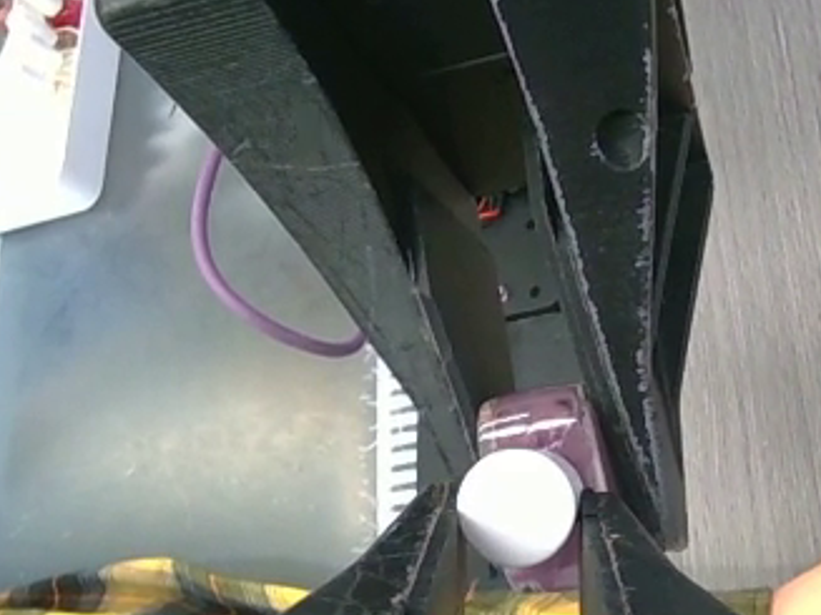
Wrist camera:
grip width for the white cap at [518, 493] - 1.6 cm
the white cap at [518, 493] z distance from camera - 13.3 cm
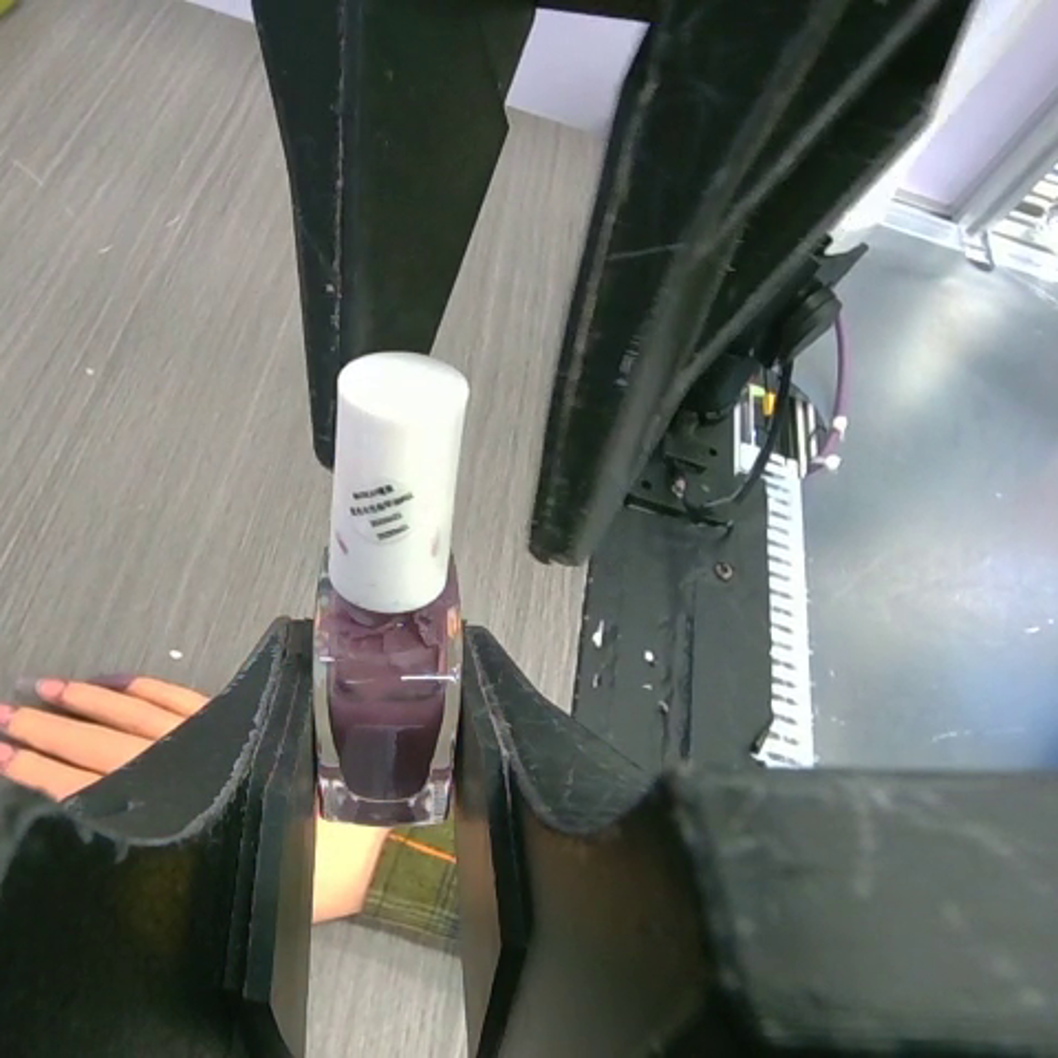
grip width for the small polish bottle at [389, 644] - 1.9 cm
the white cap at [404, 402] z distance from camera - 9.7 cm
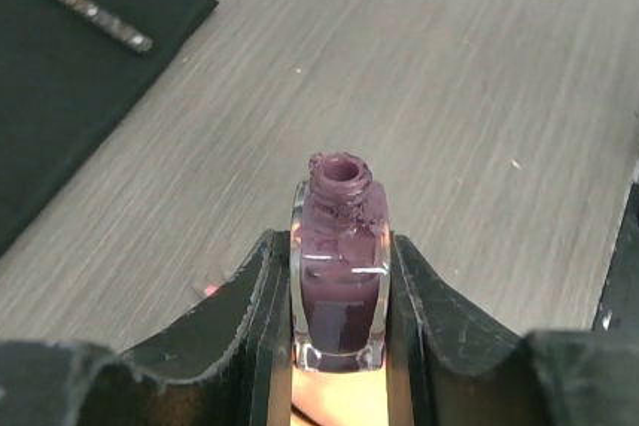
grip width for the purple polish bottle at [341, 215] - 1.9 cm
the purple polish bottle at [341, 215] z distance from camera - 11.8 cm
